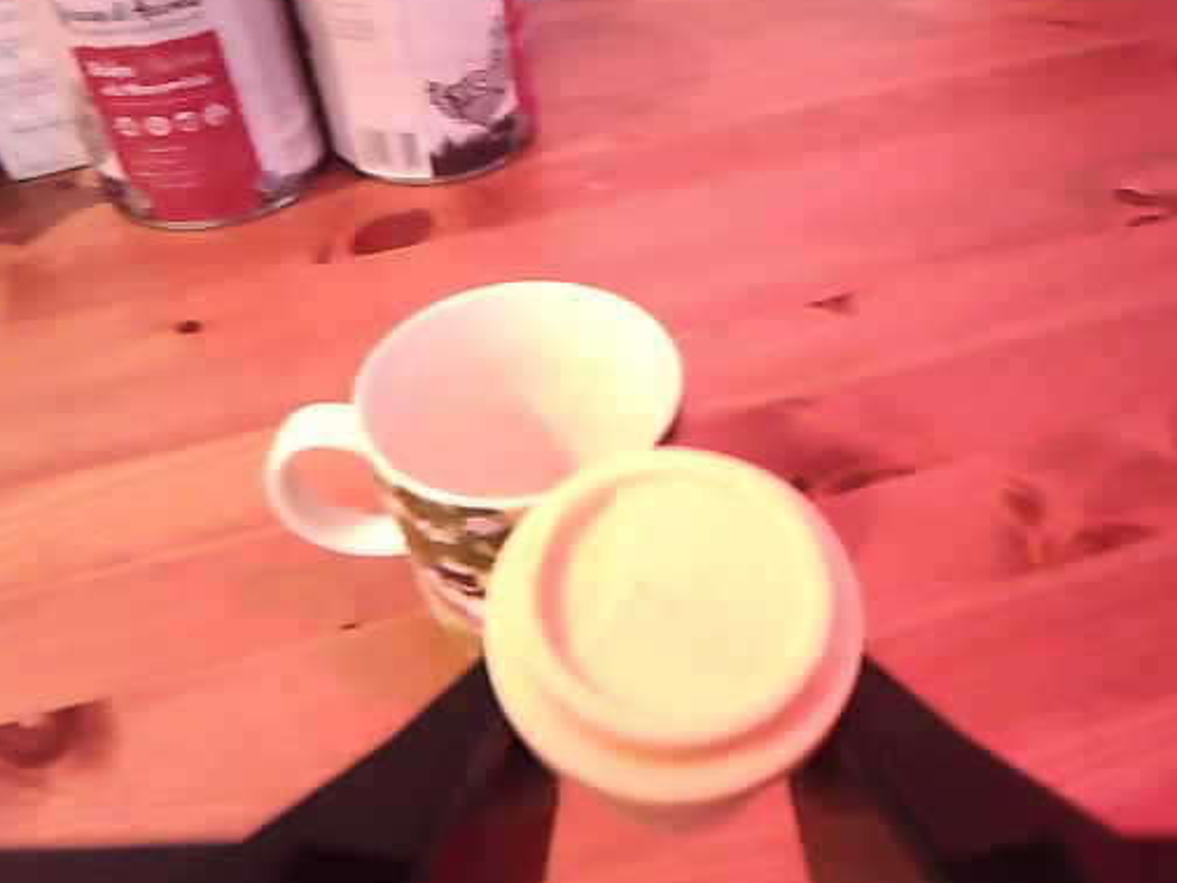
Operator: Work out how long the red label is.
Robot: approx. 77 millimetres
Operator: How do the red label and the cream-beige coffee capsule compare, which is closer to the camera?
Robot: the cream-beige coffee capsule
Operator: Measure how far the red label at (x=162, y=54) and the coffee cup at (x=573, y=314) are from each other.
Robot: approx. 248 millimetres
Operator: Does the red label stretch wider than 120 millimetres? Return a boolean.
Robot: false
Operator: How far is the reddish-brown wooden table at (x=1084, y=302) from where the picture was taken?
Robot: approx. 399 millimetres
